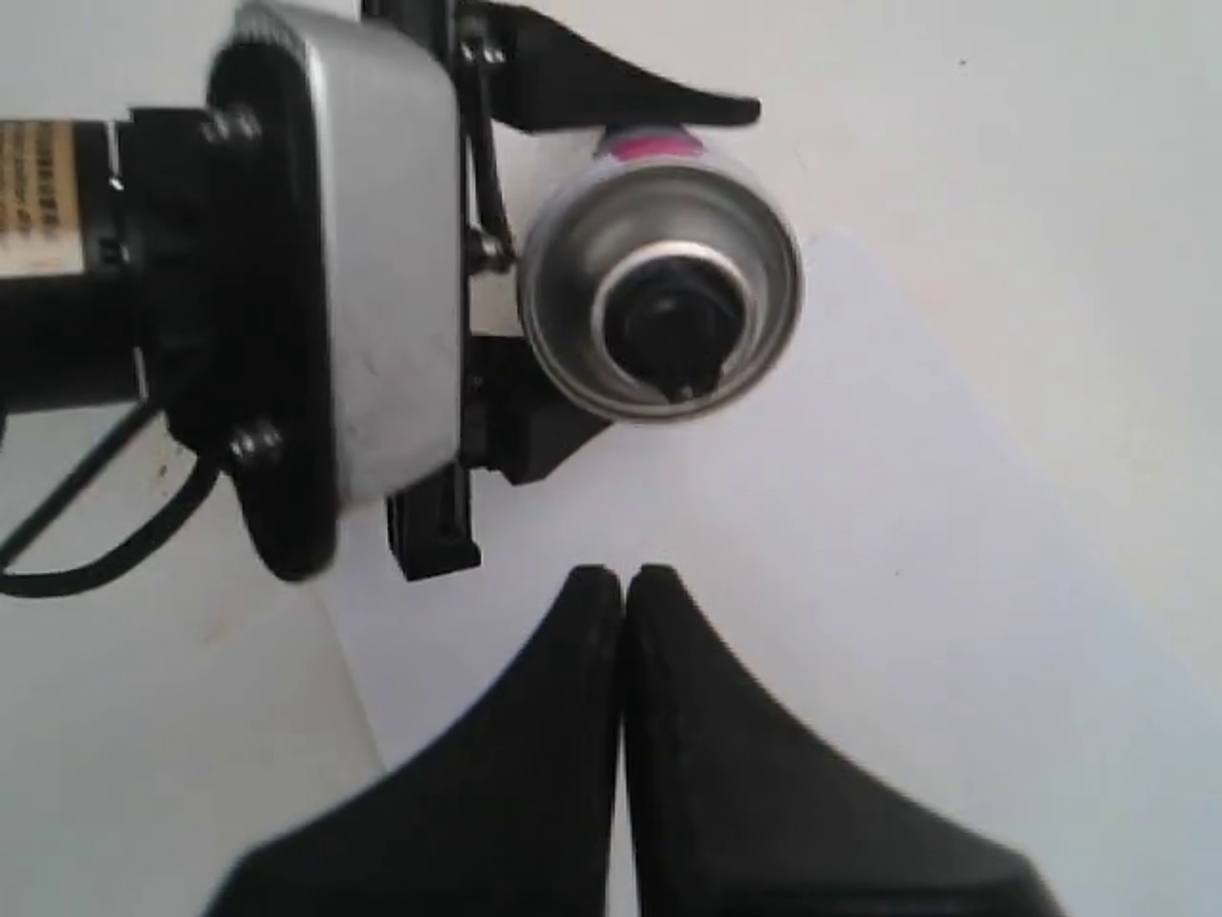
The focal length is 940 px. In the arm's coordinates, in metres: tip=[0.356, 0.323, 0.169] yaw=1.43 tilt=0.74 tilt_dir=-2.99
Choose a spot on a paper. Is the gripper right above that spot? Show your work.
Paper: at (863, 535)
Where the gripper would land: (748, 729)
Gap right in the image ≈ 0.038 m
Gap up in the image ≈ 0.058 m
Image right, in the arm's axes = (cos(yaw), sin(yaw)) = (cos(1.43), sin(1.43)) = (0.140, 0.990)
Image up, in the arm's axes = (-sin(yaw), cos(yaw)) = (-0.990, 0.140)
Move = gap right × image right + gap up × image up = 0.038 × (0.140, 0.990) + 0.058 × (-0.990, 0.140) = (-0.052, 0.046) m
New position = tip + move = (0.356, 0.323) + (-0.052, 0.046) = (0.304, 0.369) m
Length of the move = √((-0.052)² + 0.046²) = 0.069 m
Lined up (within 0.02 m)? 0.069 ≥ 0.02, so no
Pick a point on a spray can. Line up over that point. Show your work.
Spray can: at (659, 272)
Where the gripper would land: (748, 729)
Gap right in the image ≈ -0.001 m
Gap up in the image ≈ 0.080 m
Image right, in the arm's axes = (cos(yaw), sin(yaw)) = (cos(1.43), sin(1.43)) = (0.140, 0.990)
Image up, in the arm's axes = (-sin(yaw), cos(yaw)) = (-0.990, 0.140)
Move = gap right × image right + gap up × image up = -0.001 × (0.140, 0.990) + 0.080 × (-0.990, 0.140) = (-0.079, 0.010) m
New position = tip + move = (0.356, 0.323) + (-0.079, 0.010) = (0.277, 0.333) m
Length of the move = √((-0.079)² + 0.010²) = 0.080 m
Lined up before the move (within 0.02 m)? 0.080 ≥ 0.02, so no
